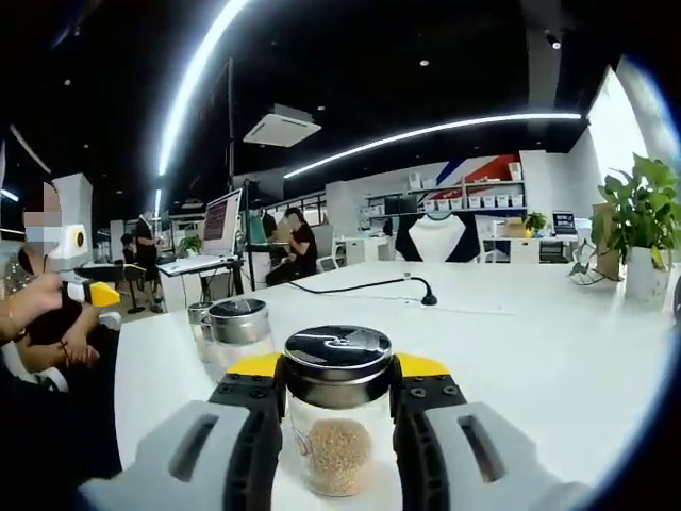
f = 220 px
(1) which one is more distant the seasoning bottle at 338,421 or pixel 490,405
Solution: Looking at the seasoning bottle at 338,421 and pixel 490,405, the one further back is pixel 490,405.
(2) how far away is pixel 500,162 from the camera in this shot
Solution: The estimated depth of pixel 500,162 from the camera is 3.60 metres.
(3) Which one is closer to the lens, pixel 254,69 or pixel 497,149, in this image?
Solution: Between pixel 497,149 and pixel 254,69, the nearer to the camera turns out to be pixel 254,69.
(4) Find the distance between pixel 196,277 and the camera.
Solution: Pixel 196,277 appears at a camera distance of 1.76 metres.
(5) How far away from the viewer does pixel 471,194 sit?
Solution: The distance from the camera to pixel 471,194 comes out to 4.11 metres.
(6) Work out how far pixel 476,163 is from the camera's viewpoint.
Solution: Looking through the camera, pixel 476,163 is about 4.05 metres away.
